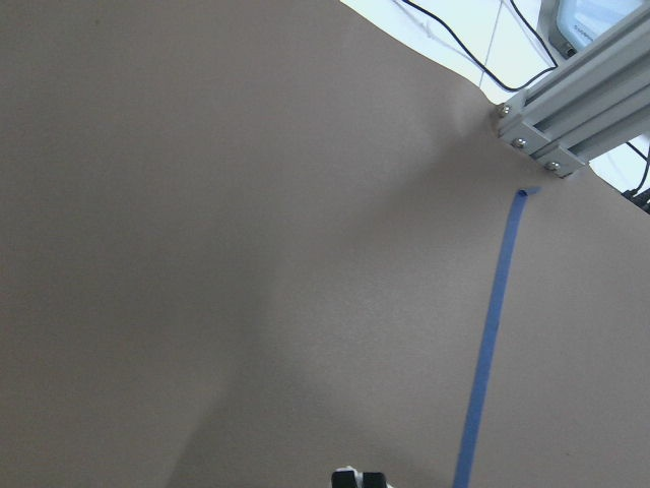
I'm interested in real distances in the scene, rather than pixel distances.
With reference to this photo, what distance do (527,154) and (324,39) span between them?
16.6cm

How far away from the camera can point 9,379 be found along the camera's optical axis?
184 mm

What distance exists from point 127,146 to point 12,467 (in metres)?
0.144

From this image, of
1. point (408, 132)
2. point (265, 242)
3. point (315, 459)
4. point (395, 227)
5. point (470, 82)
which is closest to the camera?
point (315, 459)

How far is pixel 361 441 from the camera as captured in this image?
0.234m

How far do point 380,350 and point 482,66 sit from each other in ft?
1.338

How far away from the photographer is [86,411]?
0.191 metres

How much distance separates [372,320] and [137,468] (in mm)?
131

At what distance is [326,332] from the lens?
0.801ft

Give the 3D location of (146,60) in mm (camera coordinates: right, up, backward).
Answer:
(-94, 98, -249)

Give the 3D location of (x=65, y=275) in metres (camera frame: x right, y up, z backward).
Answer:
(-0.112, -0.012, -0.203)

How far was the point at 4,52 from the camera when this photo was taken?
0.723ft

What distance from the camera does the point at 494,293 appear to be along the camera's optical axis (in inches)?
11.76

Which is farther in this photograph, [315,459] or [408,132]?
[408,132]

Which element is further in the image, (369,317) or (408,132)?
(408,132)

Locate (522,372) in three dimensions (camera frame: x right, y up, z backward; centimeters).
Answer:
(12.1, -7.7, -29.0)

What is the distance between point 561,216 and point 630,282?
0.078m

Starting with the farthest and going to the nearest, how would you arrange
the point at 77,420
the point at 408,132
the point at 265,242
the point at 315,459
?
1. the point at 408,132
2. the point at 265,242
3. the point at 315,459
4. the point at 77,420

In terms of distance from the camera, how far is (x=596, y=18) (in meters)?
0.623

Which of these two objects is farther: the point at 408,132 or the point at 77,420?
the point at 408,132

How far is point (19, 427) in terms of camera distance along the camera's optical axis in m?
0.180

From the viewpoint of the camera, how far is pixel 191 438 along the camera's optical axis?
204 millimetres

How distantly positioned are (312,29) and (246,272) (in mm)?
168
